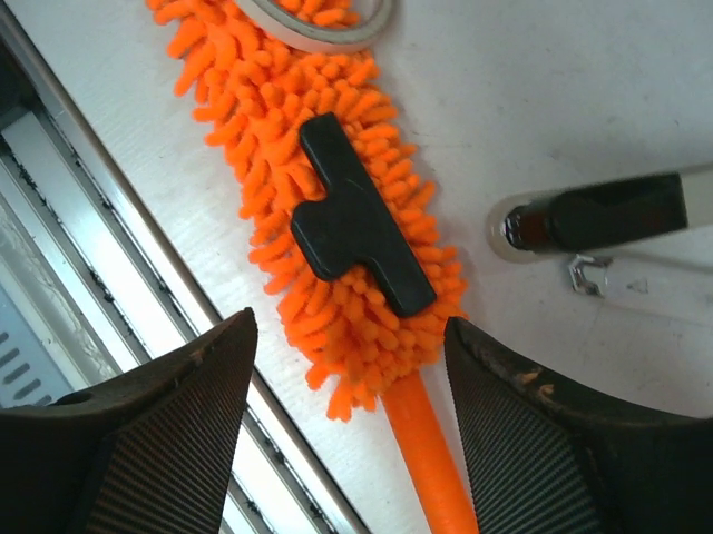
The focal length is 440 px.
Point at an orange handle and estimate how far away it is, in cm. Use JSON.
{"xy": [447, 505], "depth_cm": 22.0}
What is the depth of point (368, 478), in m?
0.248
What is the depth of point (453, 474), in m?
0.225
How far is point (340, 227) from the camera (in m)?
0.194
